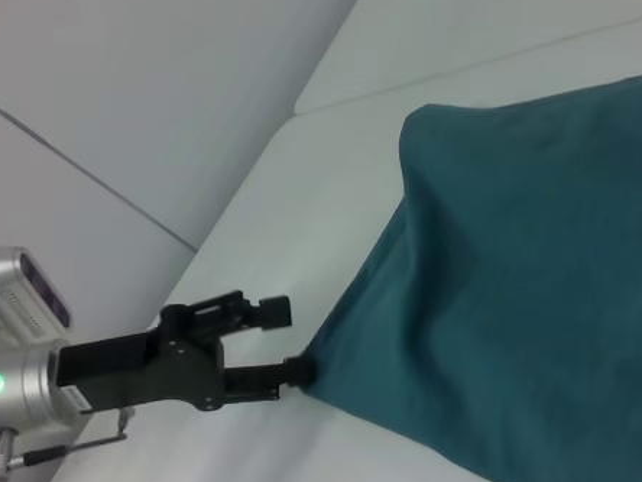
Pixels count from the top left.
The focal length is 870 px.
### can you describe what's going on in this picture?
a robot gripper with black fingers reaches in from the left, with one finger at the corner of a piece of teal fabric. the fabric is lying on a plain white surface with some folds in it. paler grey-white panels with a dark seam fill the upper left.

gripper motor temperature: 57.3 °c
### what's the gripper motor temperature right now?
the gripper motor is at 57.3 °c.

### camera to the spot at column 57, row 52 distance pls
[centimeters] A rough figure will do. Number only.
89

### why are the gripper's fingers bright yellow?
they're not, they're black

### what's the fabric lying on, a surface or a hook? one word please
surface

